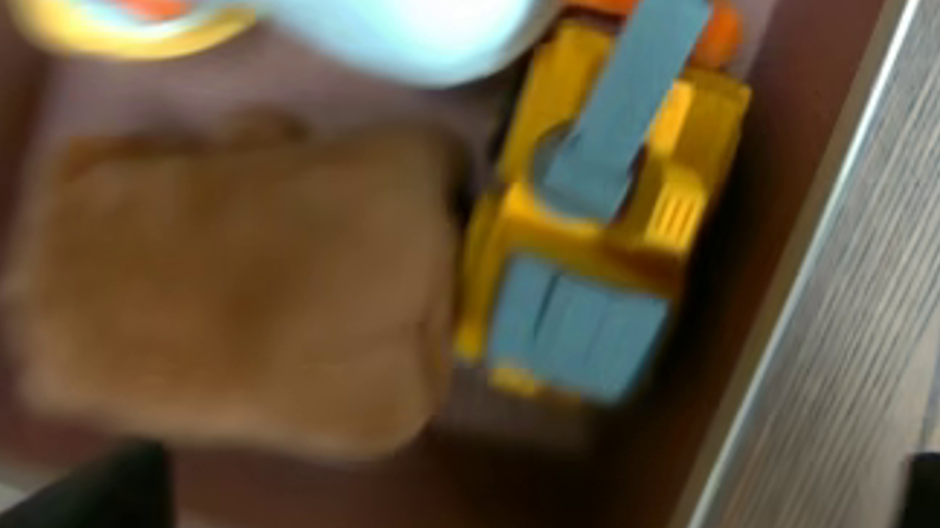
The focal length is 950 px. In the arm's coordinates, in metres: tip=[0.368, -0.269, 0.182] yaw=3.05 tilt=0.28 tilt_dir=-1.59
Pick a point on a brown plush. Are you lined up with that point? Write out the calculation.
Brown plush: at (227, 291)
Going straight down, the gripper lands at: (548, 216)
Offset right in the image ≈ -0.070 m
Offset up in the image ≈ -0.016 m
Image right, in the arm's axes = (cos(yaw), sin(yaw)) = (cos(3.05), sin(3.05)) = (-0.996, 0.091)
Image up, in the arm's axes = (-sin(yaw), cos(yaw)) = (-0.091, -0.996)
Move = offset right · image right + offset up · image up = -0.070 · (-0.996, 0.091) + (-0.016) · (-0.091, -0.996) = (0.071, 0.010) m
New position = tip + move = (0.368, -0.269) + (0.071, 0.010) = (0.439, -0.259) m
Length of the move = √(0.071² + 0.010²) = 0.072 m
Lined up (within 0.02 m)? 0.072 ≥ 0.02, so no
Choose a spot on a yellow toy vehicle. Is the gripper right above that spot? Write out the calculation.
Yellow toy vehicle: at (622, 143)
Going straight down, the gripper lands at: (548, 216)
Offset right in the image ≈ 0.015 m
Offset up in the image ≈ 0.016 m
Image right, in the arm's axes = (cos(yaw), sin(yaw)) = (cos(3.05), sin(3.05)) = (-0.996, 0.091)
Image up, in the arm's axes = (-sin(yaw), cos(yaw)) = (-0.091, -0.996)
Move = offset right · image right + offset up · image up = 0.015 · (-0.996, 0.091) + 0.016 · (-0.091, -0.996) = (-0.016, -0.015) m
New position = tip + move = (0.368, -0.269) + (-0.016, -0.015) = (0.352, -0.284) m
Length of the move = √((-0.016)² + (-0.015)²) = 0.022 m
Lined up (within 0.02 m)? 0.022 ≥ 0.02, so no
